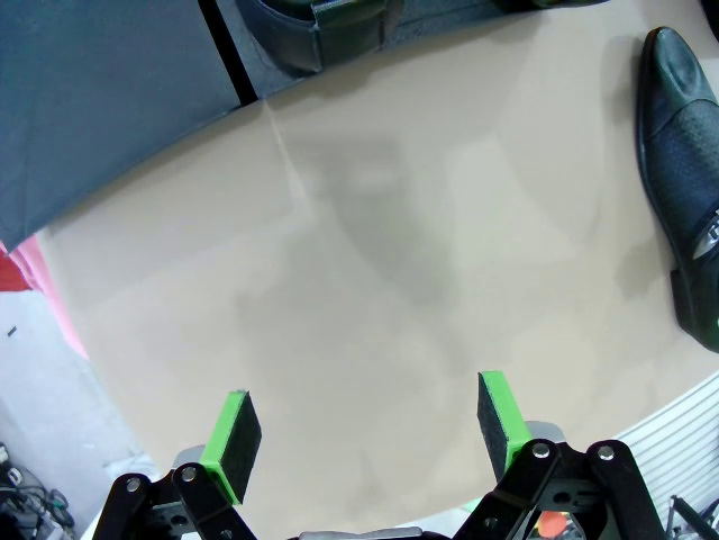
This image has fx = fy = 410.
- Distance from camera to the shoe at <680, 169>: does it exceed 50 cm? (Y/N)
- N.
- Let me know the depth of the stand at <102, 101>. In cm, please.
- Approximately 18.8 cm.
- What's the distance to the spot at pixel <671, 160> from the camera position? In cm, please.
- Approximately 23.6 cm.
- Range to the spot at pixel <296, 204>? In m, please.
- Approximately 0.275 m.
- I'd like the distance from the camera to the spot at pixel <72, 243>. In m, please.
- Approximately 0.280 m.
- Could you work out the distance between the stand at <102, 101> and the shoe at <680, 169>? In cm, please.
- Approximately 39.4 cm.
